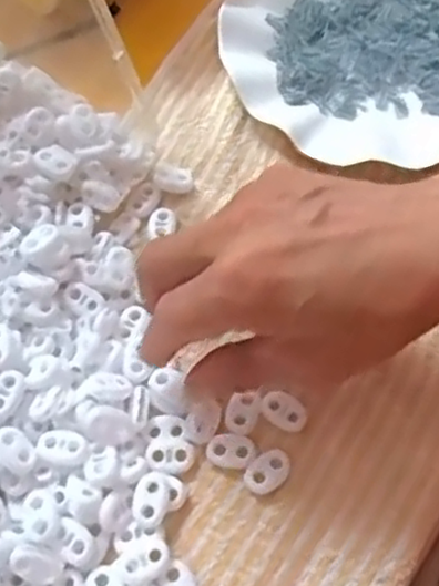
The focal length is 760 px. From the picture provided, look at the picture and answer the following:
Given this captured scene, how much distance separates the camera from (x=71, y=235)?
381 mm

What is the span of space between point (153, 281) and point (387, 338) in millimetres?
98

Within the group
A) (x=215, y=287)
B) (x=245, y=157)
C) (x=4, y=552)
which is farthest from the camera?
(x=245, y=157)

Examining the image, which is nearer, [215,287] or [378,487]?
[215,287]

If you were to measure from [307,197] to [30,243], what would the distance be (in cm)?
14.2

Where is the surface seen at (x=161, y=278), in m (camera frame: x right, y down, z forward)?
(-0.024, -0.006, 0.320)

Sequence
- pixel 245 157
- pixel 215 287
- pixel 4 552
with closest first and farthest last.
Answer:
pixel 215 287 → pixel 4 552 → pixel 245 157

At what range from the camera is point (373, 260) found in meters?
0.290

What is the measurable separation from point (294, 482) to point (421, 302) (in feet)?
0.351

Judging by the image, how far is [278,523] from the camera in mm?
347

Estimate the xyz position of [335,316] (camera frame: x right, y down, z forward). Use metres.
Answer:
(0.044, 0.008, 0.292)

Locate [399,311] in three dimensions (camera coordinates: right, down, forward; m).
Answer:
(0.069, 0.007, 0.297)

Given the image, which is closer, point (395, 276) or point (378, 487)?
point (395, 276)

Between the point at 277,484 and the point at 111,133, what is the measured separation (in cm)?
19.4

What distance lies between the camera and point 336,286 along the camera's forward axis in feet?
0.948

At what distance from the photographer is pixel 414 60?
441 millimetres

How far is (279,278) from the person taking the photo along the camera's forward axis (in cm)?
28.3

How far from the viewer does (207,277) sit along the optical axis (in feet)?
0.937

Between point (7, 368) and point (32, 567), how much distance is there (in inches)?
3.35

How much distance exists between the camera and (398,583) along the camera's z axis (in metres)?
0.338

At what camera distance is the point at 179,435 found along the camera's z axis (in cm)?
35.9

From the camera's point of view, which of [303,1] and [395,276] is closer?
[395,276]

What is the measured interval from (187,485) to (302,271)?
12.6cm
